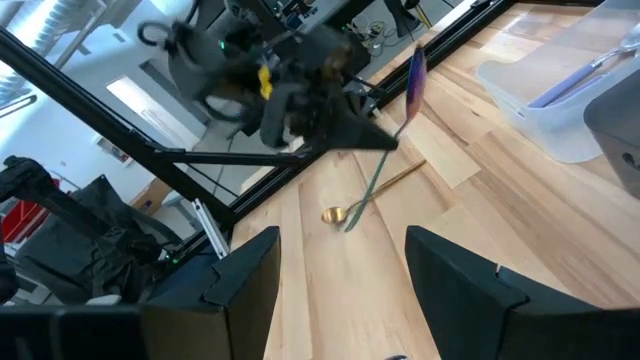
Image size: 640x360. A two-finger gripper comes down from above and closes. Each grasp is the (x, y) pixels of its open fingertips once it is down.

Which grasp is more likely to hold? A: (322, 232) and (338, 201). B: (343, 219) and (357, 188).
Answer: A

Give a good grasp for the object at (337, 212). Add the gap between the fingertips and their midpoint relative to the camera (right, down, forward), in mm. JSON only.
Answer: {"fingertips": [[327, 228], [337, 205]], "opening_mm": 46, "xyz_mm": [25, 55, 516]}

